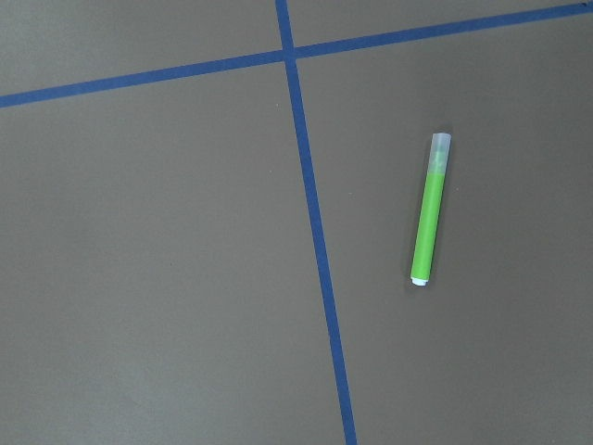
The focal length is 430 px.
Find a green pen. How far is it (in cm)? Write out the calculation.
Location: (428, 212)
Edge pixels: (418, 286), (442, 133)
Span in pixels = sqrt((442 - 418)^2 + (286 - 133)^2) = 155 px
True span: about 13.5 cm
Distance = focal length * true span / span in pixels = 430 * 13.5 / 155 = 37.5 cm
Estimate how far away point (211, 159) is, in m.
0.386
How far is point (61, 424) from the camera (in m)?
0.395
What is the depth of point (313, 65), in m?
0.383
